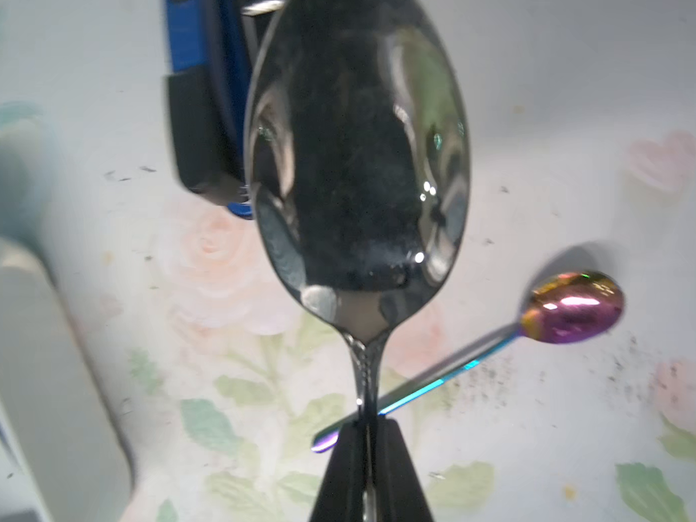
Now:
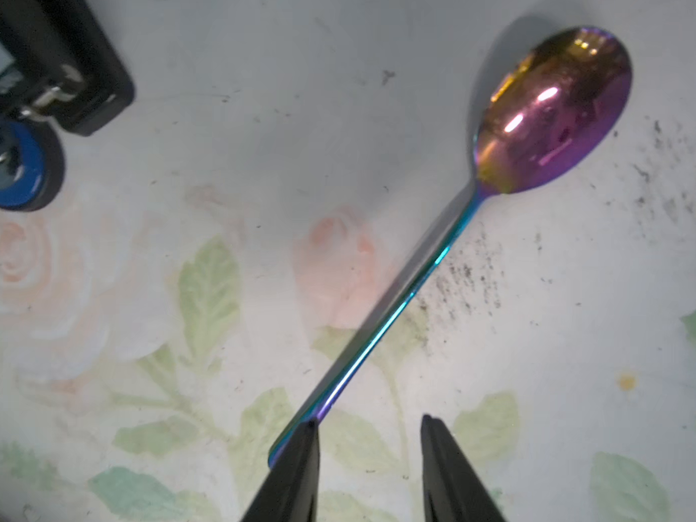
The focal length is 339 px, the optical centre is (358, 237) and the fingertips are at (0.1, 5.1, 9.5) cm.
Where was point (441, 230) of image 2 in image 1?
[486, 342]
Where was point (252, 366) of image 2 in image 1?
[331, 372]
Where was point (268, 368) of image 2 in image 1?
[340, 378]
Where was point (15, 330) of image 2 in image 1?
[189, 281]
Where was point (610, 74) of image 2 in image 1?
[608, 309]
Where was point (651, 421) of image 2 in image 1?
out of view
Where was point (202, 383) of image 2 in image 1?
[292, 369]
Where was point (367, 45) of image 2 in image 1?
[482, 221]
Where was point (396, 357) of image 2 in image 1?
[426, 409]
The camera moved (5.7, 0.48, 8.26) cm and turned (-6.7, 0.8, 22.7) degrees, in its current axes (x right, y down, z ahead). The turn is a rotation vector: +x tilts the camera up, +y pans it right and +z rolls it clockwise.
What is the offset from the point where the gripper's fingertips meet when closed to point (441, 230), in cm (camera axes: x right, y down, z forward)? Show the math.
Match in image 1: (486, 342)
Lens distortion: small, but non-square pixels can throw off triangulation
Depth by eye: about 13.8 cm
Right of the camera = (x - centre x) * depth / focal length = (441 - 358) * 13.8 / 339 = 3.4 cm
Down from the camera = (y - centre y) * depth / focal length = (230 - 237) * 13.8 / 339 = -0.3 cm
Offset = (right, down, depth) - fingertips = (3.4, -0.3, 13.8) - (0.1, 5.1, 9.5) = (3.3, -5.4, 4.3) cm
Between the fingers? no
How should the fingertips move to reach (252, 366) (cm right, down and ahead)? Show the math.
Match in image 1: (331, 372)
Lens distortion: small
Corrected for the turn = (331, 372) rotated by (6.7, -0.8, -22.7) degrees = (372, 330)
Disparity in x = 372 - 252 = 120 px
Pixels from centre = 372 - 358 = 14 px
Depth = (focal length * move right - pixels from centre * move ahead) / disparity = (339 * 5.7 - 14 * 8.26) / 120 = (1932.3 - 115.64) / 120 = 1816.66 / 120 = 15.1 cm
Right of the camera: about -4.7 cm
Down from the camera: about 5.3 cm
Offset = (right, down, depth) - fingertips = (-4.7, 5.3, 15.1) - (0.1, 5.1, 9.5) = (-4.8, 0.2, 5.6) cm
Between the fingers? no
